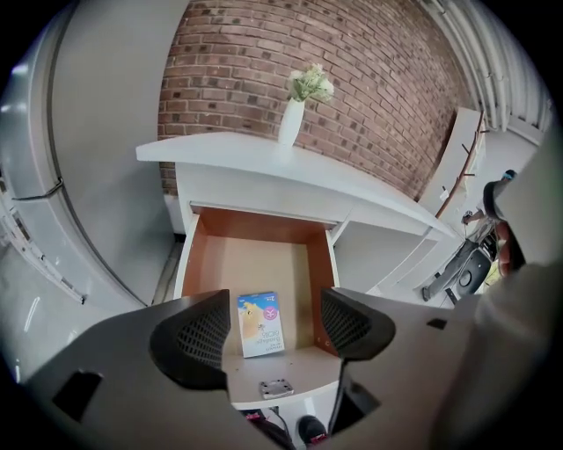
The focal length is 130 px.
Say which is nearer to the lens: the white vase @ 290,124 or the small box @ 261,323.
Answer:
small box
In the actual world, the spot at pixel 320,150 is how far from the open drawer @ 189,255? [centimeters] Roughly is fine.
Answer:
77
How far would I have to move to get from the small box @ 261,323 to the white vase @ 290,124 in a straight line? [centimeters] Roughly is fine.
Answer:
62
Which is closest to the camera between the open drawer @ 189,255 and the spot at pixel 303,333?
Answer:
open drawer @ 189,255
